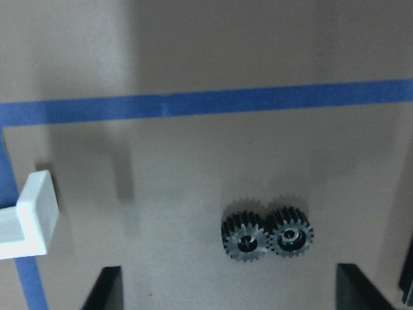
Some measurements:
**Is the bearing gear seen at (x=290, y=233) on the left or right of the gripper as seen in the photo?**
right

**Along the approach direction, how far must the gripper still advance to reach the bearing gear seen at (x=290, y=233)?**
2 centimetres

